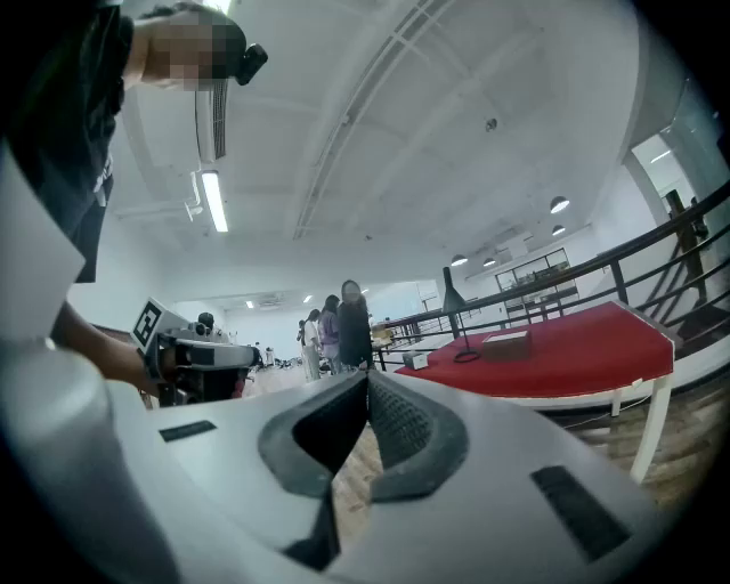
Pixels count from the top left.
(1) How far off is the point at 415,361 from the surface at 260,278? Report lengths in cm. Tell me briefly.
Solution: It comes to 428 cm.
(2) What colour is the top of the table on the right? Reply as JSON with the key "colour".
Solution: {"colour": "red"}
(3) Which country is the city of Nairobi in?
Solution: Kenya
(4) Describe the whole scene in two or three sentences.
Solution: A gripper with dark, textured pads points into a large white-walled room with ceiling lights and a curved railing on the right. A table with a bright covering stands by the railing with a few objects on it, including a dark one with a tall, thin stem. A person in dark clothing leans in at the left beside a second handheld device, and several people stand in the background.
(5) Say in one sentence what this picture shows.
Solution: It shows a wide-angle view past a gripper's jaws into a big indoor room with people, a table and a railing.
